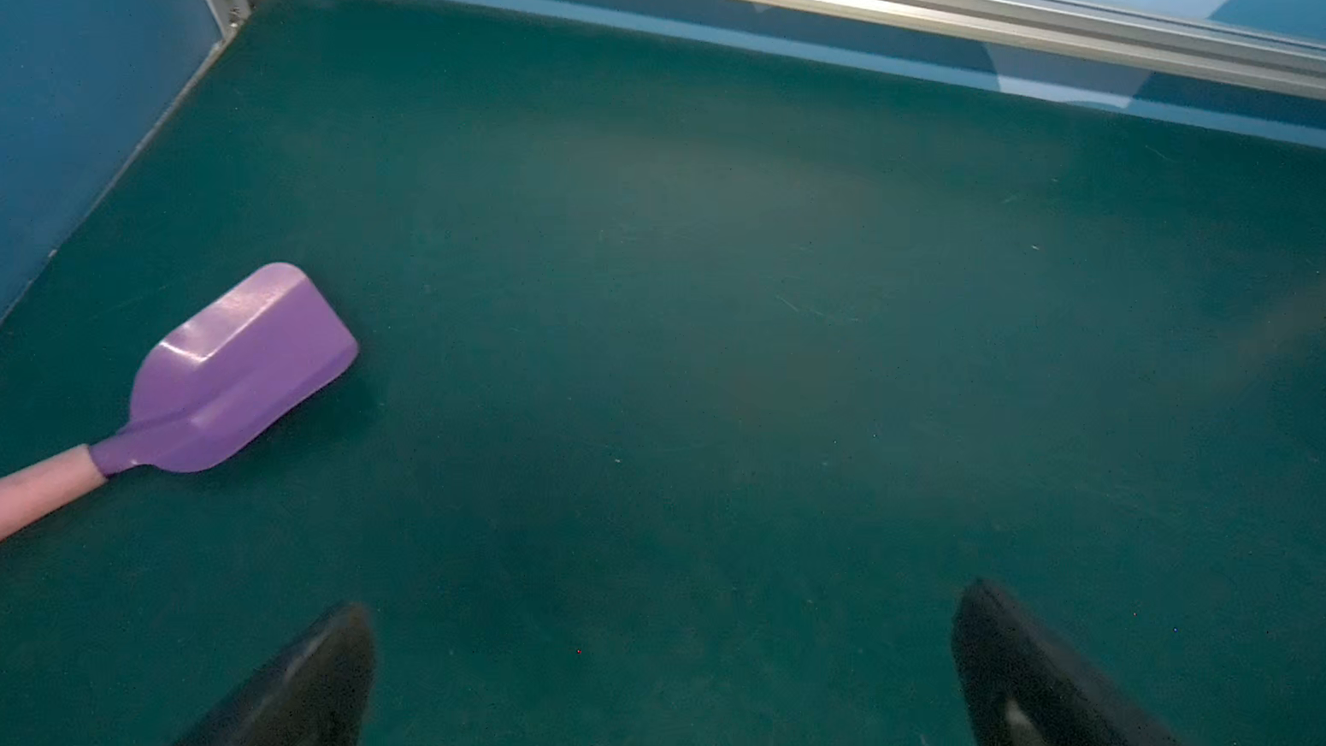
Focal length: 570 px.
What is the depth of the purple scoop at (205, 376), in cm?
25.9
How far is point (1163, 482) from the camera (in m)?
0.309
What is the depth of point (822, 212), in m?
0.390
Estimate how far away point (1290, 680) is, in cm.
26.1
